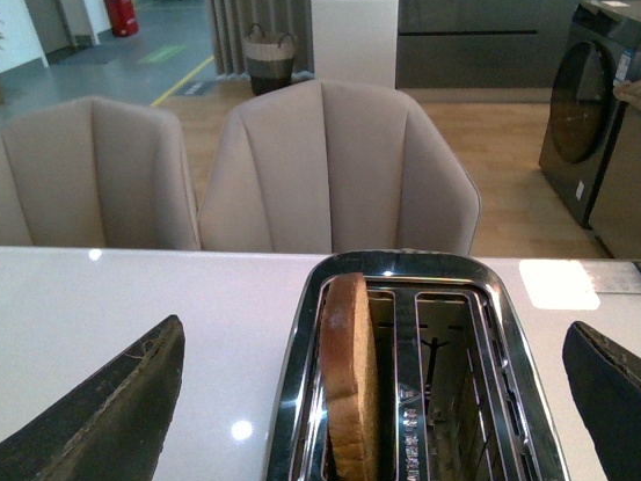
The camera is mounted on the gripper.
Quick one: depth of point [150, 403]?
A: 0.048 m
B: 0.084 m
C: 0.015 m
D: 0.027 m
Answer: B
Quick one: depth of point [68, 299]?
A: 0.652 m
B: 1.194 m
Answer: A
Quick one: depth of point [488, 465]?
A: 0.433 m
B: 0.253 m
Answer: B
Quick one: depth of point [617, 414]?
A: 0.179 m
B: 0.082 m
Answer: B
Quick one: depth of point [429, 275]?
A: 1.195 m
B: 0.646 m
C: 0.349 m
D: 0.188 m
Answer: C
Quick one: depth of point [219, 365]?
A: 0.127 m
B: 0.541 m
C: 0.334 m
D: 0.206 m
Answer: B
